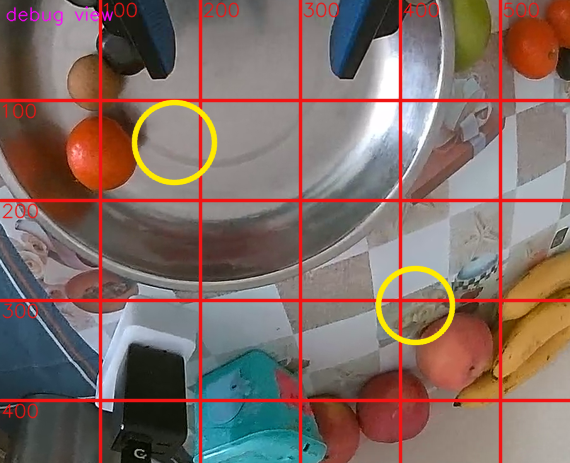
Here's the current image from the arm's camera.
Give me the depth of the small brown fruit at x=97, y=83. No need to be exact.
15 cm
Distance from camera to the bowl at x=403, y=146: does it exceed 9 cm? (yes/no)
yes
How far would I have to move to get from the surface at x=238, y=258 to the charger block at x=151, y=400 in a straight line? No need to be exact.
10 cm
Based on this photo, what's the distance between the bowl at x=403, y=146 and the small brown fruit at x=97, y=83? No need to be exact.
16 cm
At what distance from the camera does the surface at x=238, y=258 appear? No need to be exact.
22 cm
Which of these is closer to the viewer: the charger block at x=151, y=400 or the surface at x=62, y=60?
the surface at x=62, y=60
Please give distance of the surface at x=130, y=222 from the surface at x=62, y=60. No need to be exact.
10 cm
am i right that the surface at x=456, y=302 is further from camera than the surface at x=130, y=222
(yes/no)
yes
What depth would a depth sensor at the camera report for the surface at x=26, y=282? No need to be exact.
22 cm
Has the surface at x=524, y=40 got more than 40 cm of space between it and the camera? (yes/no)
no
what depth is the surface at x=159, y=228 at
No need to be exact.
21 cm
